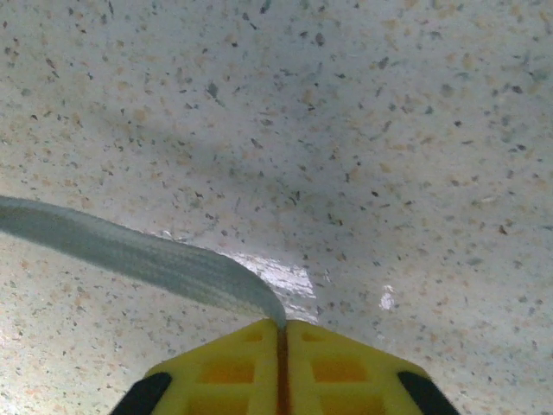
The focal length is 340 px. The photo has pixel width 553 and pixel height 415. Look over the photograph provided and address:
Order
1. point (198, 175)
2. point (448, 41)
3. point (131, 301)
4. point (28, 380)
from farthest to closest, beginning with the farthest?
point (28, 380), point (131, 301), point (198, 175), point (448, 41)

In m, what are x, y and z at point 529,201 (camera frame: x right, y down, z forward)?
(0.075, -0.003, 0.100)

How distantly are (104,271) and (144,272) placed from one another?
0.02 m

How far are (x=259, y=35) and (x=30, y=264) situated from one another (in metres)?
0.13

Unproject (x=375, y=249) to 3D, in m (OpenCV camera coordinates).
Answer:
(0.032, 0.013, 0.112)

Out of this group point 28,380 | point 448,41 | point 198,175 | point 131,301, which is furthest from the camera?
point 28,380

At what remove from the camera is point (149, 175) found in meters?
0.12

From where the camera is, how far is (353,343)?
0.245 feet

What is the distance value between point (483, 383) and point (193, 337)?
0.11 metres

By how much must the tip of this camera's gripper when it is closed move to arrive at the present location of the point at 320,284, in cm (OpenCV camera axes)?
(1.4, -0.9, 2.7)

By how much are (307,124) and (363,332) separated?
0.08m

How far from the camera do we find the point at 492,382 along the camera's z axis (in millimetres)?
121

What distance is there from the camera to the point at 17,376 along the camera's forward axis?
0.16 metres

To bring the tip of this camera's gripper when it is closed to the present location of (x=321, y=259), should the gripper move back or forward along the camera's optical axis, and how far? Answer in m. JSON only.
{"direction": "forward", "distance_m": 0.024}

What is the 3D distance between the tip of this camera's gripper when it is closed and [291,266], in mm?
31

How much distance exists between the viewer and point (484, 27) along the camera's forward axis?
0.289ft

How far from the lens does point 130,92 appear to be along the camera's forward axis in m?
0.11

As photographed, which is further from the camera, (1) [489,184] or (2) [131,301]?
(2) [131,301]

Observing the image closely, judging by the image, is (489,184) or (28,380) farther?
(28,380)

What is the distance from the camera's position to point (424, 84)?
95 mm

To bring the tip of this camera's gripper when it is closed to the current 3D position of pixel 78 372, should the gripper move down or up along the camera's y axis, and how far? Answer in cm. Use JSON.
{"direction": "down", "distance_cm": 4.0}

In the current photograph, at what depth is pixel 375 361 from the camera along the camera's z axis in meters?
0.07

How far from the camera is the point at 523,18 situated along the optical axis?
0.283 ft

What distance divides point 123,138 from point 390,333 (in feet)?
0.38

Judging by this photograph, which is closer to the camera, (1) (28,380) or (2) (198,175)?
(2) (198,175)

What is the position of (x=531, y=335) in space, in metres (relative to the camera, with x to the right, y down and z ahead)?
(0.085, 0.042, 0.113)

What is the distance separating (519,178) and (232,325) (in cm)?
10.9
